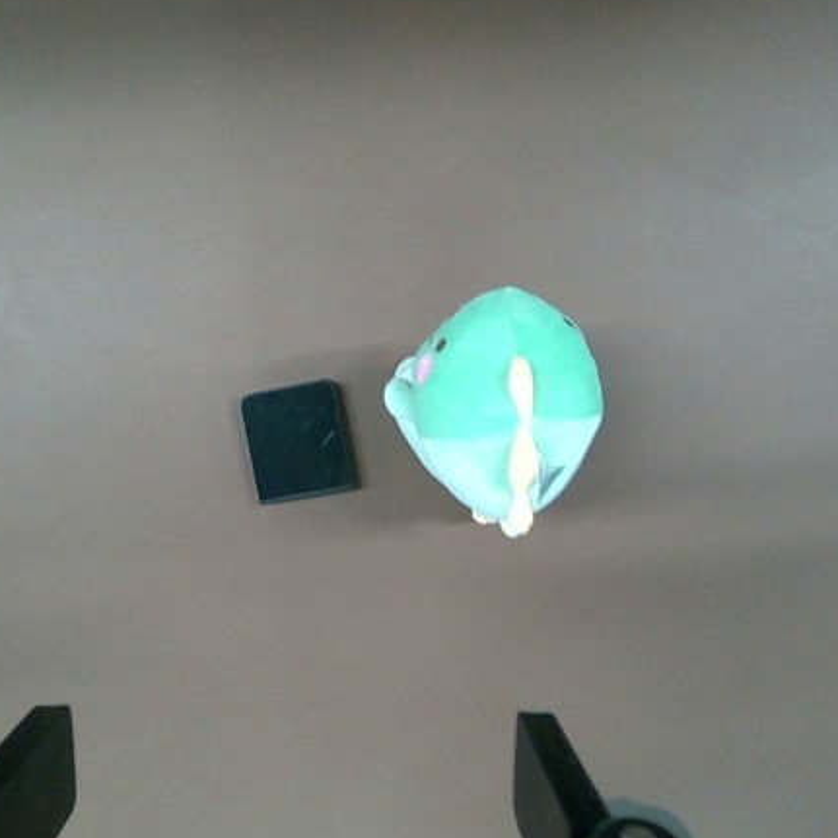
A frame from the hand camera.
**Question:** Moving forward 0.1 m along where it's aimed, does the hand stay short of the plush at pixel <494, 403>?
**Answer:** yes

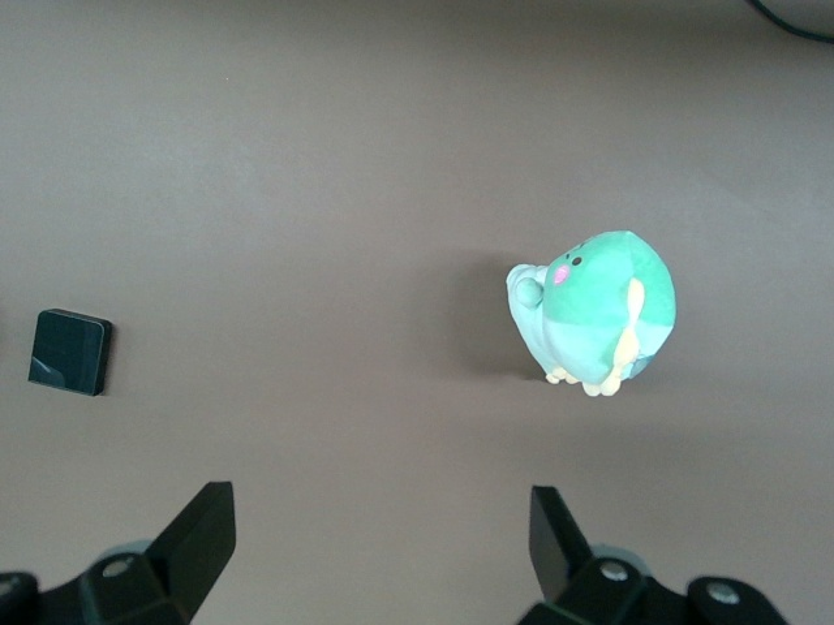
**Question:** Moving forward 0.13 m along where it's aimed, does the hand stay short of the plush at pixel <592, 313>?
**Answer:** yes

